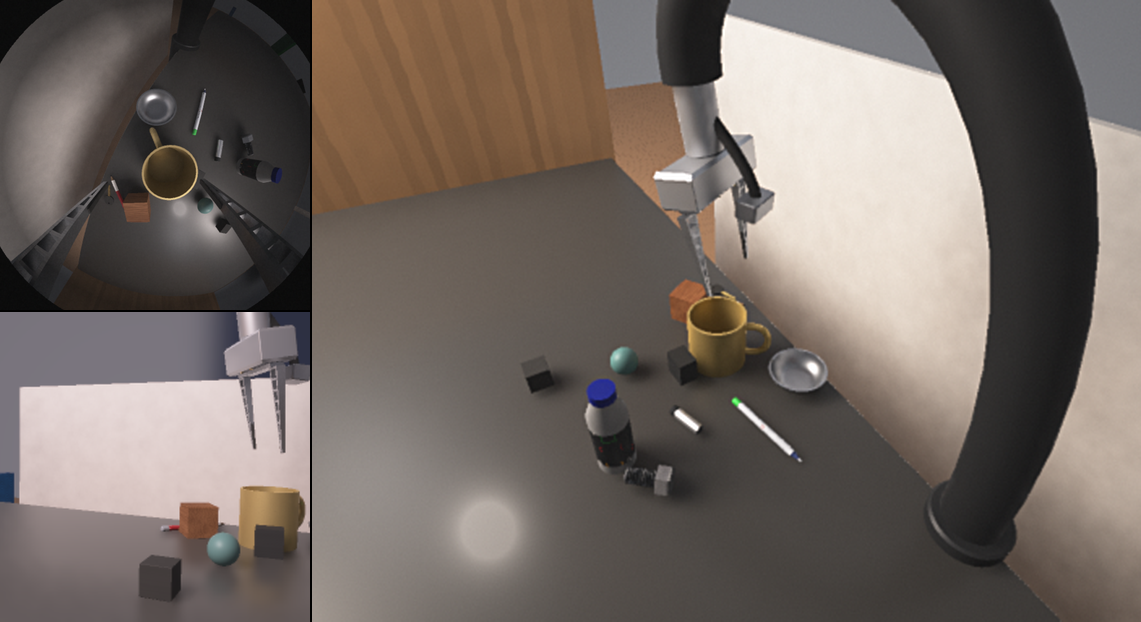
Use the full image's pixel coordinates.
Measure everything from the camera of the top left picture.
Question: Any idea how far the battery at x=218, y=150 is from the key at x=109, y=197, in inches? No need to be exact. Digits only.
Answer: 11

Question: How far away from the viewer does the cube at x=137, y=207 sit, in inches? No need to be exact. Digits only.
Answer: 8

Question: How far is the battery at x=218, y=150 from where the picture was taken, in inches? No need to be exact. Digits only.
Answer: 9

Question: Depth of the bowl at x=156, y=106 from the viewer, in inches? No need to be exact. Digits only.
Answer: 9

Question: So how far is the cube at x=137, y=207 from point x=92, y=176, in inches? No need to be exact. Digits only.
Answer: 37

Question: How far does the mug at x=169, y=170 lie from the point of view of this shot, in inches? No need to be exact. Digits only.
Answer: 9

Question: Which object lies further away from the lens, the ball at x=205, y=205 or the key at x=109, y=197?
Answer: key

